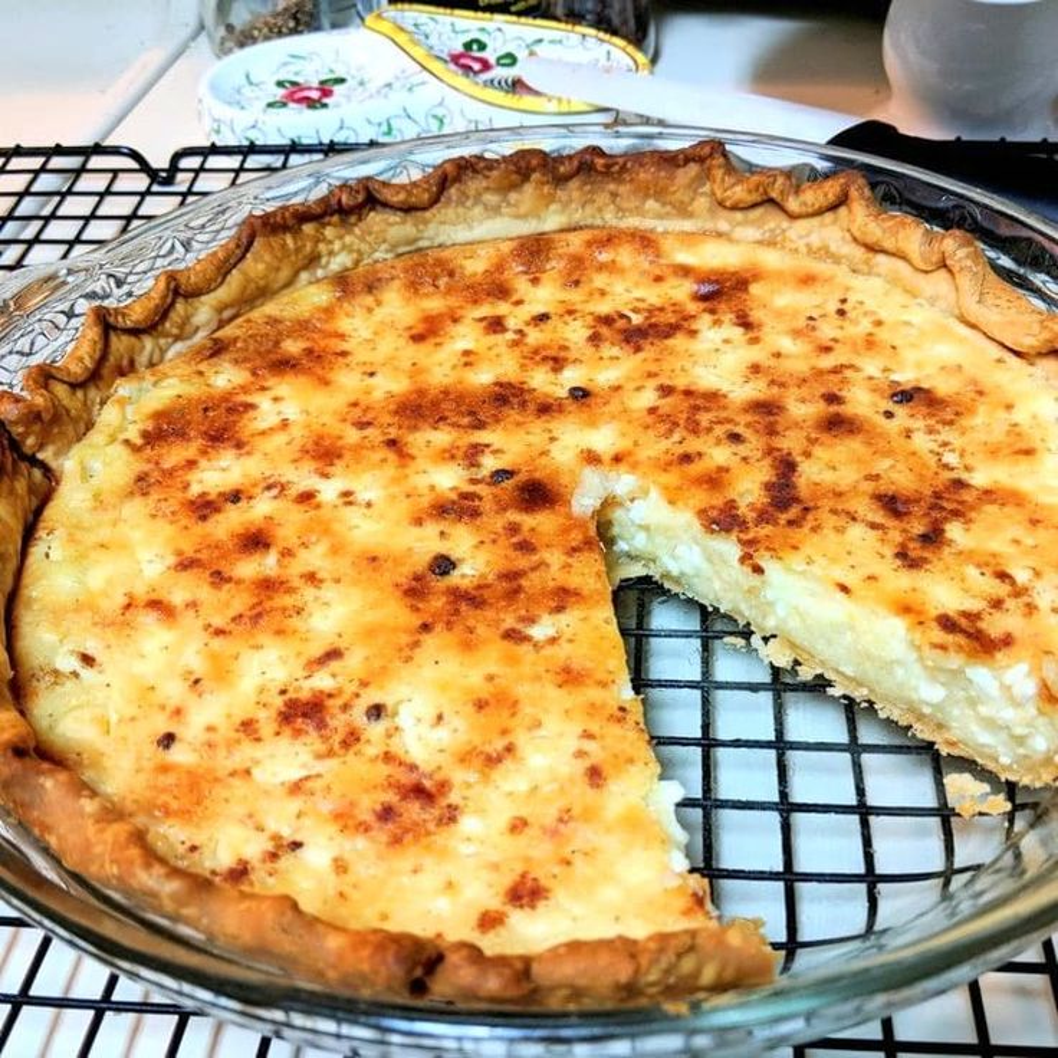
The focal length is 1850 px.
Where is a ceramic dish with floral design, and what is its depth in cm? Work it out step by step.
Position in the image: (397, 78)
Edge pixels: (199, 99), (638, 52)
Span in the image = √((638 − 199)² + (99 − 52)²) = 442 px
Physical span ≈ 21.0 cm
Depth = focal length × physical span ÷ span in the image = 1850 × 21.0 ÷ 442 = 87.9 cm
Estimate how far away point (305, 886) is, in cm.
54.0
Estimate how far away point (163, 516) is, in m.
0.621
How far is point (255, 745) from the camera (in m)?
0.566
